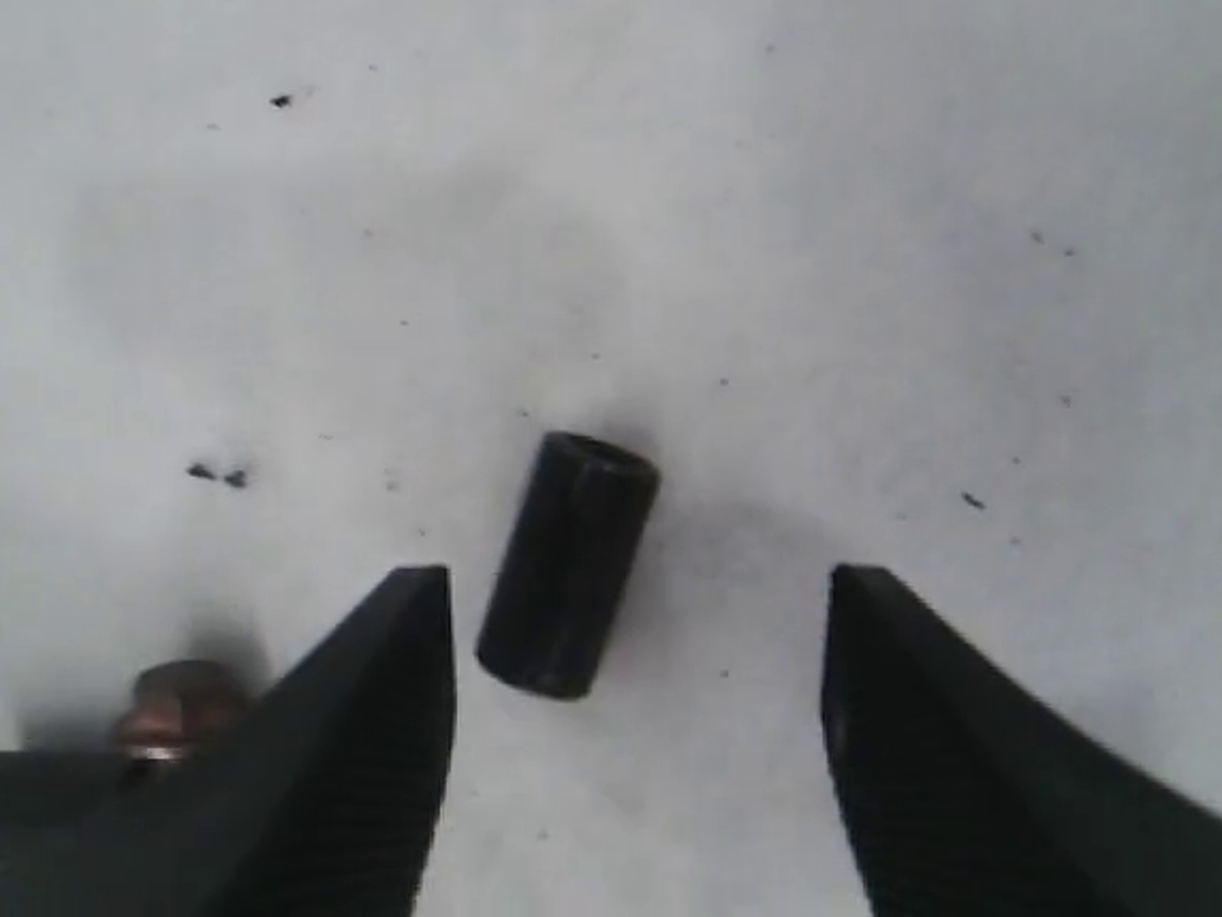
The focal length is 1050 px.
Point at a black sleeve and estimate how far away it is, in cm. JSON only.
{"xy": [567, 565], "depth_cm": 14.4}
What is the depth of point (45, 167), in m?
0.18
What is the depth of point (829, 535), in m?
0.15
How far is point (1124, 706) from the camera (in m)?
0.14
